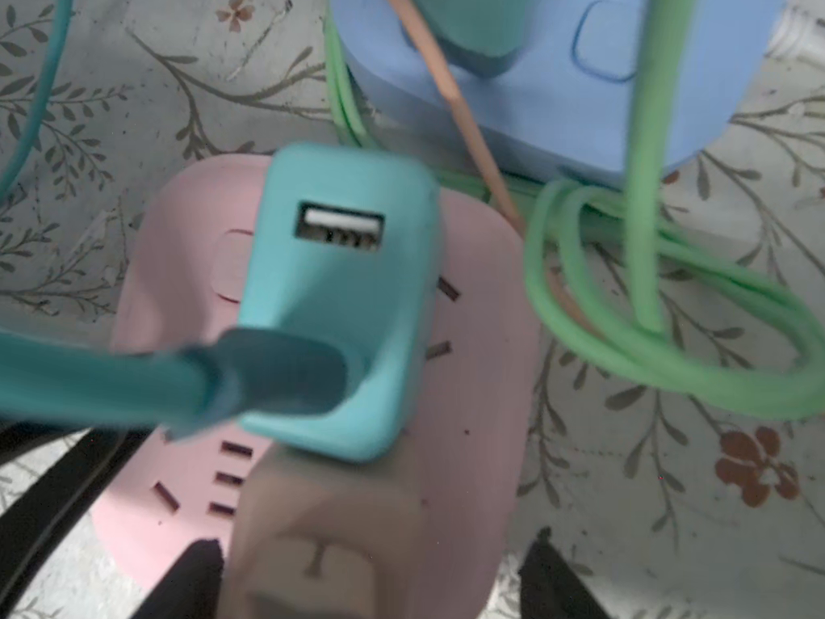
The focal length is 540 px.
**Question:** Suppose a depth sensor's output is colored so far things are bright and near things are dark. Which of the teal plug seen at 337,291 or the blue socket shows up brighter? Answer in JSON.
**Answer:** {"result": "the blue socket"}

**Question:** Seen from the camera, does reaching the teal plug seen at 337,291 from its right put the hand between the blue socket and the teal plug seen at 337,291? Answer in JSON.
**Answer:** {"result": "yes"}

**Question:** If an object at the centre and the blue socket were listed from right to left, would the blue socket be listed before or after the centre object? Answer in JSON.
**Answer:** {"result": "before"}

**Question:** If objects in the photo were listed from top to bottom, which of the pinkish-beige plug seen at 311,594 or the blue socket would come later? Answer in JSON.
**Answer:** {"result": "the pinkish-beige plug"}

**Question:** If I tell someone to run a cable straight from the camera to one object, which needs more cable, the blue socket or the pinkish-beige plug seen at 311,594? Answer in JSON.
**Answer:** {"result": "the blue socket"}

